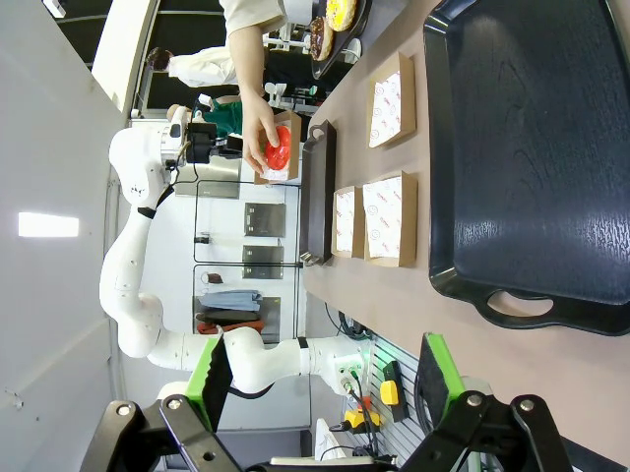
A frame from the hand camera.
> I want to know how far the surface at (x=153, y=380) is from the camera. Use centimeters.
It's 393.1 cm away.
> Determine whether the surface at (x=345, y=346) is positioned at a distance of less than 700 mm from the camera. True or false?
False.
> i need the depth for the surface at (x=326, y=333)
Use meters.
3.528 m or so.
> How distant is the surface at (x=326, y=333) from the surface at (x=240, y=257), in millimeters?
Approximately 1401 mm.
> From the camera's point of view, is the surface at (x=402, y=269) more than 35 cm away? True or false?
True.
